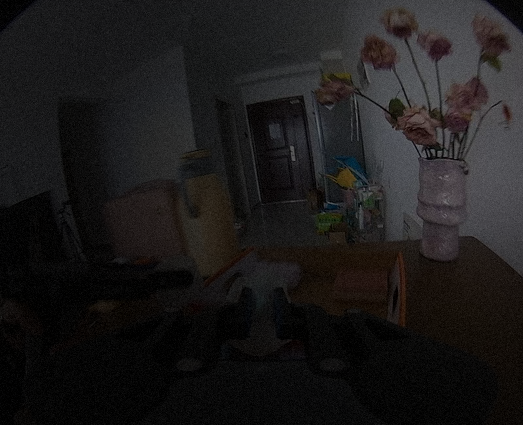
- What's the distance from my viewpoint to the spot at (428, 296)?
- approx. 0.366 m
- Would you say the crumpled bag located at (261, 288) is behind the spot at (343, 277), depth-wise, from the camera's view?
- no
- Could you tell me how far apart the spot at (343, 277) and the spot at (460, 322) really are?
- approx. 0.237 m
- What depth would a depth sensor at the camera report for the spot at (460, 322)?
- approx. 0.277 m
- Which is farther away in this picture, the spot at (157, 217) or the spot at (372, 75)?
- the spot at (372, 75)
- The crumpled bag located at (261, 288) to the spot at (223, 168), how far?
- approx. 3.597 m
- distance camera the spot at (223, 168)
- approx. 3.524 m
